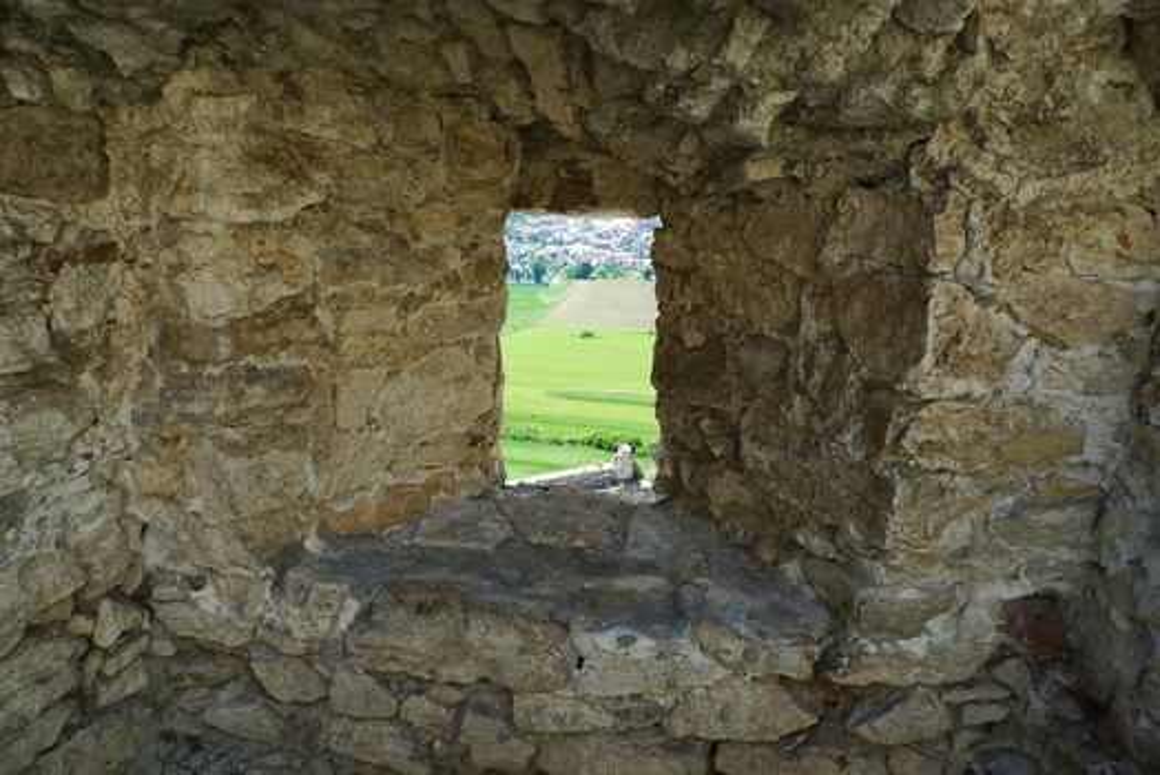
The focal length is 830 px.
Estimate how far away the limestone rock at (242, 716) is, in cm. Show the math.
Edges: (207, 703), (278, 741)
True size ≈ 21.8 cm
Size in pixels = √((278 − 207)² + (741 − 703)²) = 81 px
Depth = focal length × true size / size in pixels = 830 × 21.8 / 81 = 223.4 cm
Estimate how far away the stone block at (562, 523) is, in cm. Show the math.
Edges: (500, 505), (627, 513)
True size ≈ 38.3 cm
Size in pixels = √((627 − 500)² + (513 − 505)²) = 127 px
Depth = focal length × true size / size in pixels = 830 × 38.3 / 127 = 250.3 cm
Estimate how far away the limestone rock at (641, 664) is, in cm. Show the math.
Edges: (574, 682), (728, 672)
True size ≈ 38.9 cm
Size in pixels = √((728 − 574)² + (682 − 672)²) = 154 px
Depth = focal length × true size / size in pixels = 830 × 38.9 / 154 = 209.7 cm
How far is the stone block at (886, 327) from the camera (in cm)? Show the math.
Edges: (881, 272), (881, 382)
True size ≈ 24.7 cm
Size in pixels = 382 − 272 = 110 px
Depth = focal length × true size / size in pixels = 830 × 24.7 / 110 = 186.4 cm
